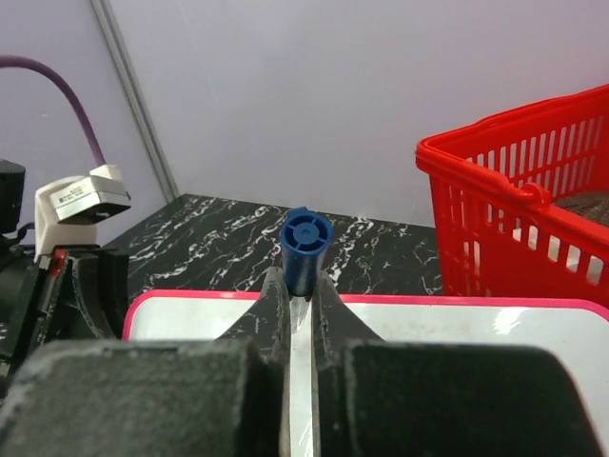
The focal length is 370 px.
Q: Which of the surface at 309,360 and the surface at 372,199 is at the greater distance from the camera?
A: surface at 372,199
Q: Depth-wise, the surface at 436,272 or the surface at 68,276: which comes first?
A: surface at 68,276
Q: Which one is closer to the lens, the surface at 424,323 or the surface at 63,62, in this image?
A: surface at 424,323
